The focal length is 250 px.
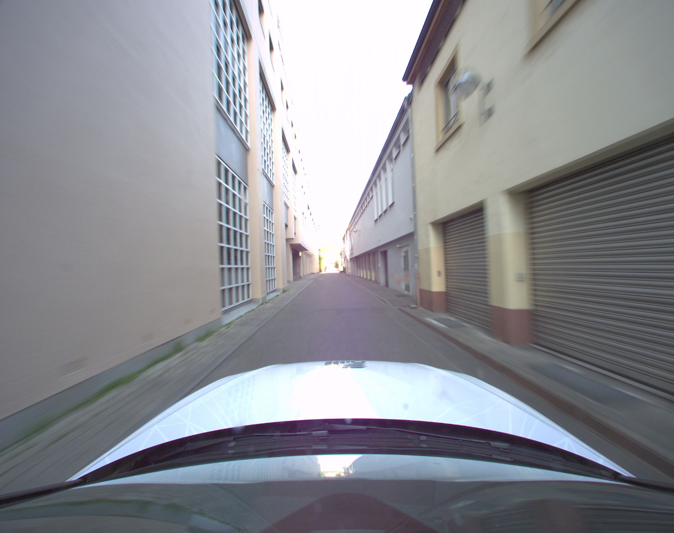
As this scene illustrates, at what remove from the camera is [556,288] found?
13.7ft

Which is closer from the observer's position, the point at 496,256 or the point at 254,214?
the point at 496,256

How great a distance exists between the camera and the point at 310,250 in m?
38.5

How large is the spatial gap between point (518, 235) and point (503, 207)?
1.97 feet

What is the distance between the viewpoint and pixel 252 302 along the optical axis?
975cm

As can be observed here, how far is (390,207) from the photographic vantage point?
13095 mm

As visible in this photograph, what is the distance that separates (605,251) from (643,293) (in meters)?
0.65

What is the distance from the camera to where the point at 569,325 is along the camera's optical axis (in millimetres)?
3981

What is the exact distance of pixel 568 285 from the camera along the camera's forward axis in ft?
13.0

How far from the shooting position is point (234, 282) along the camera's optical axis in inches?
314

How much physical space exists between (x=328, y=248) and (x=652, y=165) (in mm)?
65458

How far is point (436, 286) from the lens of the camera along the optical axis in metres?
8.16

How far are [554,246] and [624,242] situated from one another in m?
1.03

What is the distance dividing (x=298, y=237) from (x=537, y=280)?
20.9 meters

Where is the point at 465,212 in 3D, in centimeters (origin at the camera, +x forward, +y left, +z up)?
(648, -319, 133)

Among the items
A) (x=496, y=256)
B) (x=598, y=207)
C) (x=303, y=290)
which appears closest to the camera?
(x=598, y=207)

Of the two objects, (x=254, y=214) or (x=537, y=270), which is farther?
(x=254, y=214)

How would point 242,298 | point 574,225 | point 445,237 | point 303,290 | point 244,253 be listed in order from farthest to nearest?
point 303,290 > point 244,253 > point 242,298 > point 445,237 > point 574,225

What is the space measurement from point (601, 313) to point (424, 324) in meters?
3.49

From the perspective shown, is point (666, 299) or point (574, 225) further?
point (574, 225)

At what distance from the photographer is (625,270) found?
10.4 feet

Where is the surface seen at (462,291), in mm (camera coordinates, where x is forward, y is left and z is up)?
(7036, -3384, -738)

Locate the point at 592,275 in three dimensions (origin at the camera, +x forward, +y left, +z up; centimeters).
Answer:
(361, -358, -15)
